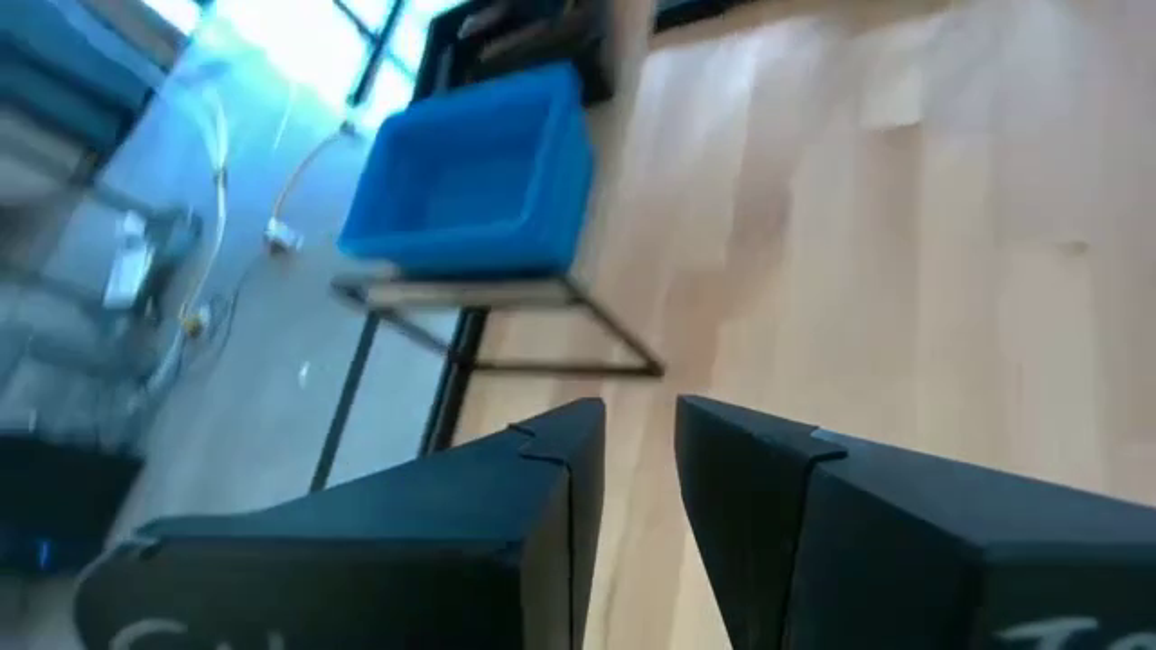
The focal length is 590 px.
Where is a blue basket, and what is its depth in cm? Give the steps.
Location: (472, 195)
Edges: (361, 175), (590, 167)
Span in pixels = sqrt((590 - 361)**2 + (175 - 167)**2) = 229 px
Actual span ~ 16.0 cm
Depth = focal length * actual span / span in pixels = 590 * 16.0 / 229 = 41.2 cm
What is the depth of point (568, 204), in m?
0.359
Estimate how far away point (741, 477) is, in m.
0.079
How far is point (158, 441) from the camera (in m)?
2.218
